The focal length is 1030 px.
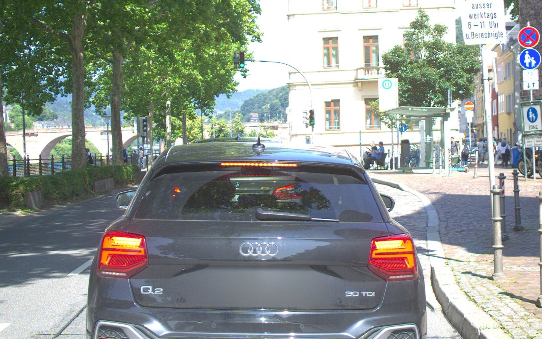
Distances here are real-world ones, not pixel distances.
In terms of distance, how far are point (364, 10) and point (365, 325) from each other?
213ft

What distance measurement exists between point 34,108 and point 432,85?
1872 centimetres

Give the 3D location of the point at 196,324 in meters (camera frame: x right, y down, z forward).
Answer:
(-0.35, 0.73, 4.90)

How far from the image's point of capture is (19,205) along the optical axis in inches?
1050

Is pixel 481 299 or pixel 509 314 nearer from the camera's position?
pixel 509 314

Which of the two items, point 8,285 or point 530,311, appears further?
point 8,285

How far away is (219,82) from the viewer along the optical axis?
79.2 m

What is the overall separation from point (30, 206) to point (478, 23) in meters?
17.9

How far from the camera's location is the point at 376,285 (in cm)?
491

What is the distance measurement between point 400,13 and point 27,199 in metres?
45.4

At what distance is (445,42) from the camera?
140 ft

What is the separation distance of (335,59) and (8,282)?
58642 millimetres

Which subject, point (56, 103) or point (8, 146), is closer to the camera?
point (8, 146)

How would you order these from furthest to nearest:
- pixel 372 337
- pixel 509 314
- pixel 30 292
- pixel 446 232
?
pixel 446 232 > pixel 30 292 > pixel 509 314 > pixel 372 337

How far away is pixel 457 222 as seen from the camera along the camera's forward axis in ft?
56.6

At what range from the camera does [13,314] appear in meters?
9.11

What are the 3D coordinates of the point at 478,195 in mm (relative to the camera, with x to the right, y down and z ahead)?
(4747, 583, 23583)

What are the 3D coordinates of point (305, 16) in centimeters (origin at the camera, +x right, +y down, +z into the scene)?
(233, -1015, 6900)

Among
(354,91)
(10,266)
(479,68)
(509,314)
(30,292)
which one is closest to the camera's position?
(509,314)

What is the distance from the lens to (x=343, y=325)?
4.86m

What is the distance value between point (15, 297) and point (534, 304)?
5.10 metres

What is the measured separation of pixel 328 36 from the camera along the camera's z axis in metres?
68.9

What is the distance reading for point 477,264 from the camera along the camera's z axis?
11.6 meters
